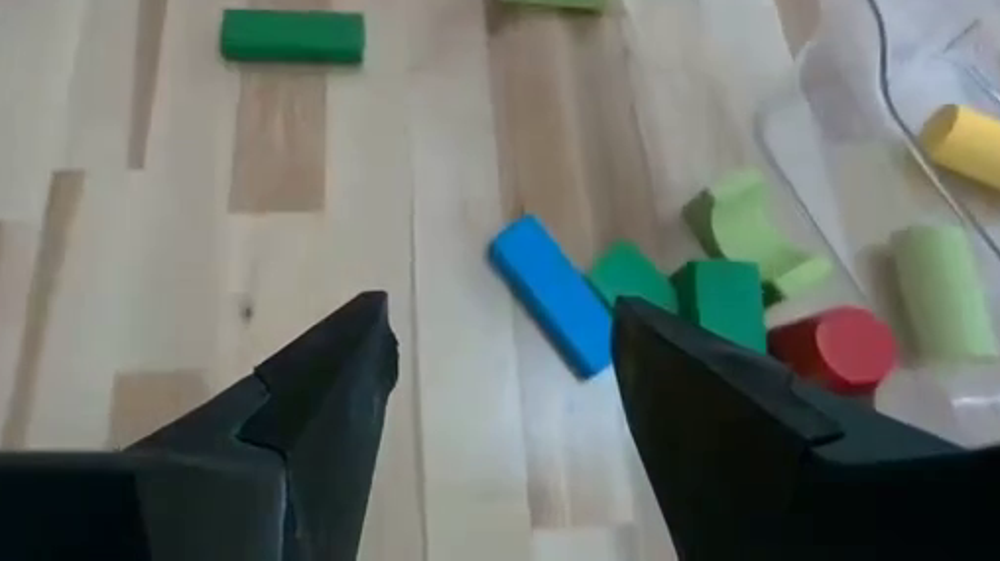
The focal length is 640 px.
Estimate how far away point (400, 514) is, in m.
0.261
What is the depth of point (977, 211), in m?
0.327
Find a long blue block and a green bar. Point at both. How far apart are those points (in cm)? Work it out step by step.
Long blue block: pixel (542, 276), depth ≈ 28.8 cm
Green bar: pixel (266, 36), depth ≈ 33.1 cm
Offset across the image ≈ 18.3 cm
Depth offset = 33.1 - 28.8 = 4.3 cm
Straight-line distance = √(offset across the image² + depth offset²) = √(18.3² + 4.3²) = 18.8 cm
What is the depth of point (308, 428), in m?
0.062
